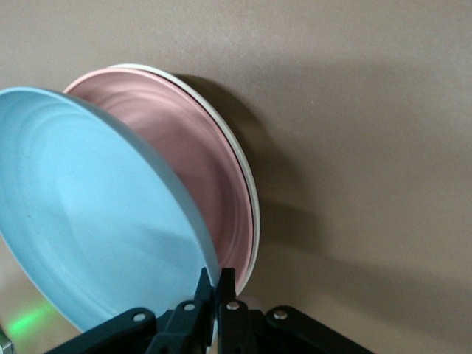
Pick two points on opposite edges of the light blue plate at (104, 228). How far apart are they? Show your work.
Actual size: about 16.2 cm
Edge pixels: (17, 87), (155, 313)
Size in pixels = sqrt((155 - 17)^2 + (313 - 87)^2) = 265 px
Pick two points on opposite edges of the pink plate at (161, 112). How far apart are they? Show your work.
Actual size: about 14.5 cm
Edge pixels: (106, 68), (254, 238)
Size in pixels = sqrt((254 - 106)^2 + (238 - 68)^2) = 225 px
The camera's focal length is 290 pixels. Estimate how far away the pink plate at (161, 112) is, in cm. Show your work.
Depth = focal length * actual size / size in pixels = 290 * 14.5 / 225 = 18.7 cm
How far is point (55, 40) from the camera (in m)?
0.265
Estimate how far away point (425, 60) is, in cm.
13.7
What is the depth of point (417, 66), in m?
0.139
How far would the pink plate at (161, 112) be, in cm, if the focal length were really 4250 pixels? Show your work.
Depth = focal length * actual size / size in pixels = 4250 * 14.5 / 225 = 273.9 cm
